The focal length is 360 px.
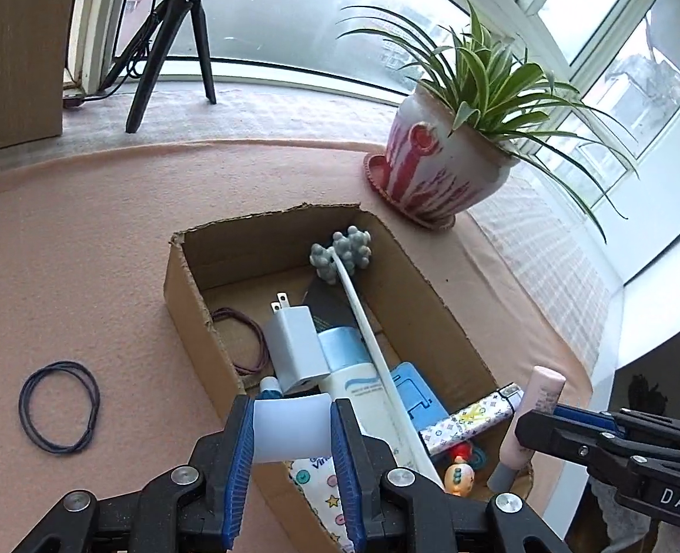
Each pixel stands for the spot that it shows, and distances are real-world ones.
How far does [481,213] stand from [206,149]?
467 mm

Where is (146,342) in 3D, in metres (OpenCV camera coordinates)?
(-0.122, 0.040, 0.203)

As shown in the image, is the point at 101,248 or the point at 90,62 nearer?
the point at 101,248

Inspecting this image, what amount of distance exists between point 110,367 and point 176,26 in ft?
1.11

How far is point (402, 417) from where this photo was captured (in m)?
0.22

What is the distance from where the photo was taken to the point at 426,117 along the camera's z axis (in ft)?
1.19

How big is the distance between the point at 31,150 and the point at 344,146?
397 millimetres

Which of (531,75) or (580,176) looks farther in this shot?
(580,176)

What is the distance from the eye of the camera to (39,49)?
196 millimetres

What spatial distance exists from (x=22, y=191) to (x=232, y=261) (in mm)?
206

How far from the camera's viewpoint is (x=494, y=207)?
0.67 m

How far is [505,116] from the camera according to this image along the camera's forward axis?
34.9 cm

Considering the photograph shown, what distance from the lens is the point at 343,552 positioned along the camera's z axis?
12.3 centimetres

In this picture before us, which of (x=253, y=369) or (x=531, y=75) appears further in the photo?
(x=531, y=75)

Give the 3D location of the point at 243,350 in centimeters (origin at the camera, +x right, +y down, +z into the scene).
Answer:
(-6.3, 4.9, 22.9)

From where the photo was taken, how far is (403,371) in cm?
26.5

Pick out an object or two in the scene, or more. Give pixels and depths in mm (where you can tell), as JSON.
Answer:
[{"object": "brown hair tie", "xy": [244, 339]}, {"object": "dark hair tie", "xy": [59, 407]}, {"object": "pale blue cap", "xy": [349, 360], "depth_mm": 226}]

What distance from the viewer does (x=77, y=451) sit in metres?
0.14
